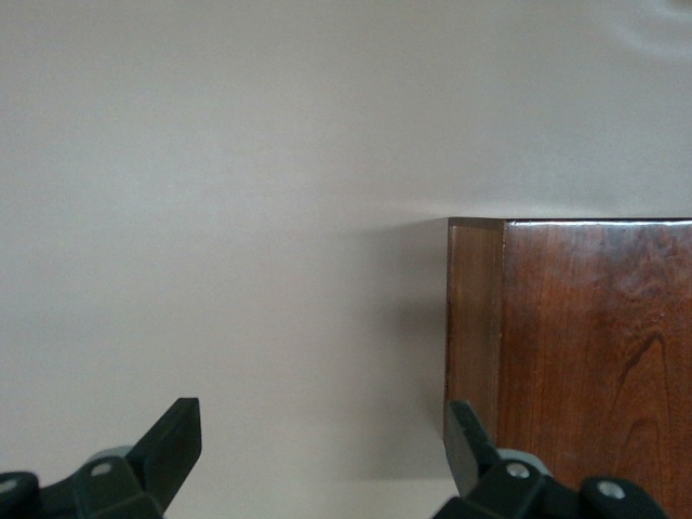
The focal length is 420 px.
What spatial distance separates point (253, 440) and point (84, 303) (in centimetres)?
32.5

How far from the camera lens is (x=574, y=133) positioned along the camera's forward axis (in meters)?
0.598

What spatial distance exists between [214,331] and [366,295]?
231 mm

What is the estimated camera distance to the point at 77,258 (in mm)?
606

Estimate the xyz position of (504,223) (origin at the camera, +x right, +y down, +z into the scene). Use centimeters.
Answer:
(14.9, -3.9, 40.3)

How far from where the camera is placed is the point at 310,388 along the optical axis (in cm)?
63.6

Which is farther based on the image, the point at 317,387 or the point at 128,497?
the point at 317,387

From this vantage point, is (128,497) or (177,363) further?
(177,363)

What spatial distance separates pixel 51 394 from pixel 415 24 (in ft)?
2.494

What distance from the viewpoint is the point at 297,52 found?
1.898 feet

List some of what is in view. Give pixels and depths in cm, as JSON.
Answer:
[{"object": "box", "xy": [584, 346], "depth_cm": 41.4}]

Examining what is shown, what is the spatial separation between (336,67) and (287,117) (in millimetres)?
98

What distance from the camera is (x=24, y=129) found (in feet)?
1.914

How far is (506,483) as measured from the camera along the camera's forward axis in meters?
0.101

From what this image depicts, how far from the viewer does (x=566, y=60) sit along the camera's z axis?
23.08 inches

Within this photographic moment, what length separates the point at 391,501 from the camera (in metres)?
0.660

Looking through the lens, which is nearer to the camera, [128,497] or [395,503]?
[128,497]

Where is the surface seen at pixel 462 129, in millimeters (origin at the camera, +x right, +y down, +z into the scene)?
(160, -192, 595)
